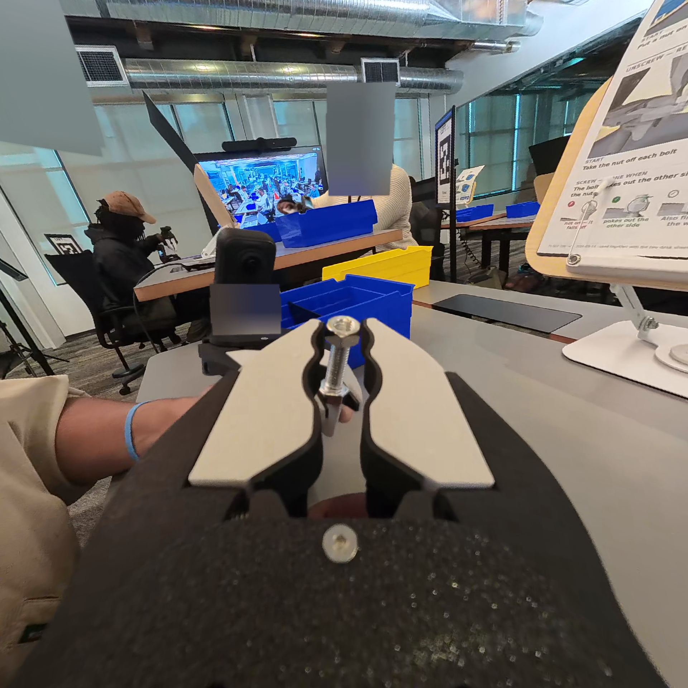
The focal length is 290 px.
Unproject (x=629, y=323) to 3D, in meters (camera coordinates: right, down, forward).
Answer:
(0.417, -0.030, 0.422)

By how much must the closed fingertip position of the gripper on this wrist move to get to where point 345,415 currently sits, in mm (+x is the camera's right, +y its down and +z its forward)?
(2, 59, 56)

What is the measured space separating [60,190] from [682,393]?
5.411 meters

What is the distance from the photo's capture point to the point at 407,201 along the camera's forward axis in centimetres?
133.2

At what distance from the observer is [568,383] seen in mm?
331

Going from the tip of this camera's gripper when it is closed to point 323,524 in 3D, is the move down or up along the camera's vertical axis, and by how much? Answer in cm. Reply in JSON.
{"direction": "down", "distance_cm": 4.2}

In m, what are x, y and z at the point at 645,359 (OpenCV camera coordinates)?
(0.357, 0.019, 0.342)

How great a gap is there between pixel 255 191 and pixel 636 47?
3.947 m

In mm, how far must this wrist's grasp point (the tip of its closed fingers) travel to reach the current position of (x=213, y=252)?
1202

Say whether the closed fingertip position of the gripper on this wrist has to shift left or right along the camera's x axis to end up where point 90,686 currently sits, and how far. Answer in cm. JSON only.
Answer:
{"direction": "left", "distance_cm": 3.1}

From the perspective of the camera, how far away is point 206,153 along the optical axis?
10.843 ft

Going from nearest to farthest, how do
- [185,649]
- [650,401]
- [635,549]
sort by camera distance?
[185,649] → [635,549] → [650,401]

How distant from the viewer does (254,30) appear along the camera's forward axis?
3289mm

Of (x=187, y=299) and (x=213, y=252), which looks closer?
(x=187, y=299)

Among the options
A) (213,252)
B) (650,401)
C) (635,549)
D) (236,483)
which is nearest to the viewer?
(236,483)

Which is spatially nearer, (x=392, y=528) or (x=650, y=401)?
(x=392, y=528)

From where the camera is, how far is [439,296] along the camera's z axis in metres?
0.703

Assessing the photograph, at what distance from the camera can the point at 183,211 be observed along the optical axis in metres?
4.182

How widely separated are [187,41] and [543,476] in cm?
510.6

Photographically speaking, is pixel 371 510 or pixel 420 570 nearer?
pixel 420 570

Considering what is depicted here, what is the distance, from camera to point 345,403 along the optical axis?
0.160 m

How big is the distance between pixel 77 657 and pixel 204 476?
0.093 feet

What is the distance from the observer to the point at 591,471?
0.231m

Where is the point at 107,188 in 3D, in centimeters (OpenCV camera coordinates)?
(-308.6, -202.5, 376.3)

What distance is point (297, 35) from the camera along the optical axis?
3.446 m

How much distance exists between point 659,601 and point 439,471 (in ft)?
0.680

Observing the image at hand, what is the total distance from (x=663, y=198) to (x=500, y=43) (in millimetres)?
6061
